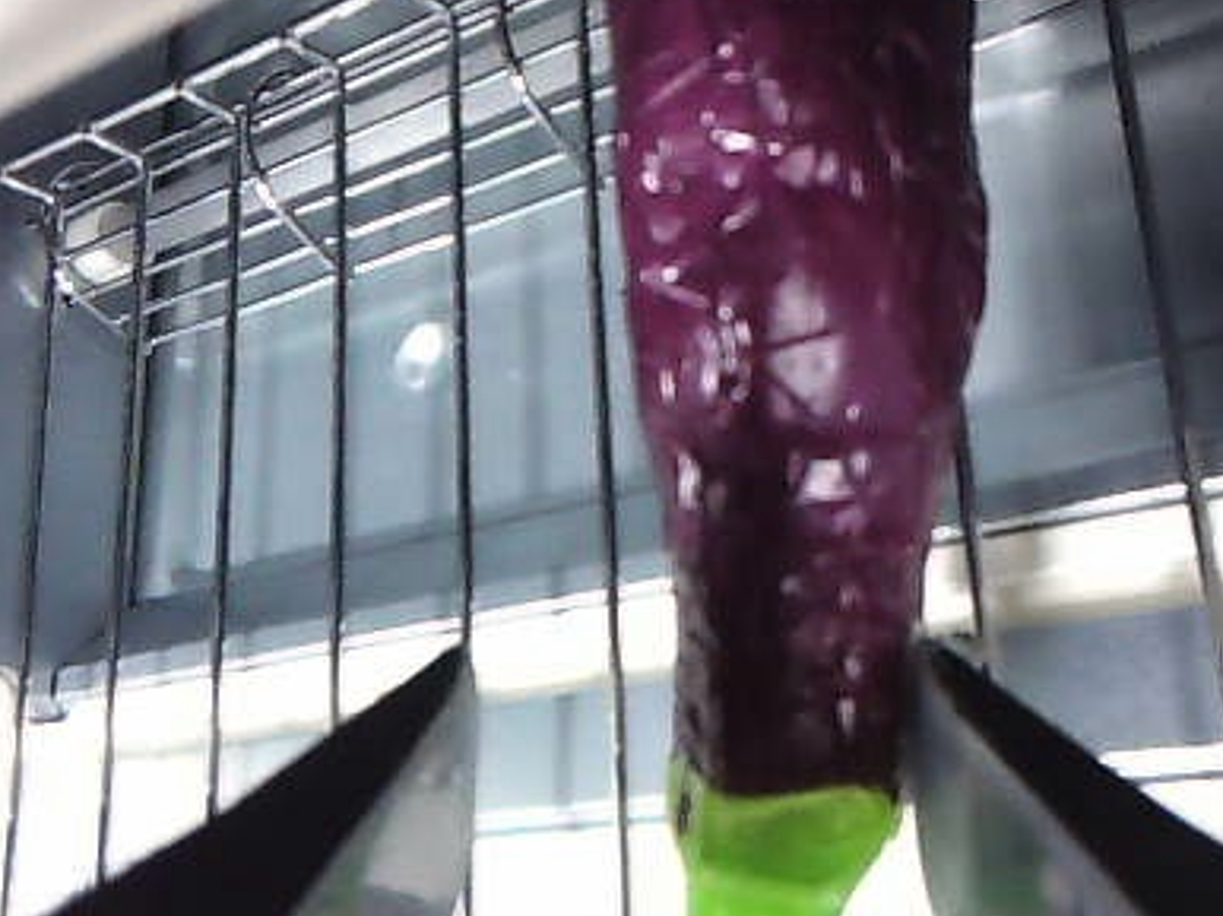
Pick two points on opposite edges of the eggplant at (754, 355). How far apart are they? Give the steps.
Real size ≈ 2.7 cm
Edges: (636, 360), (974, 347)
Size in the image = √((974 - 636)² + (360 - 347)²) = 338 px
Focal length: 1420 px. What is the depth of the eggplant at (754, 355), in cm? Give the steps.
Distance from the camera = focal length · real size / size in the image = 1420 · 2.7 / 338 = 11.3 cm
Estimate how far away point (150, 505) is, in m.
0.308
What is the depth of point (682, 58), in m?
0.101
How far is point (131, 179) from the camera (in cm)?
31.3
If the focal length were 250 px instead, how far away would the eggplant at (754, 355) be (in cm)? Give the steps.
Distance from the camera = focal length · real size / size in the image = 250 · 2.7 / 338 = 2.0 cm
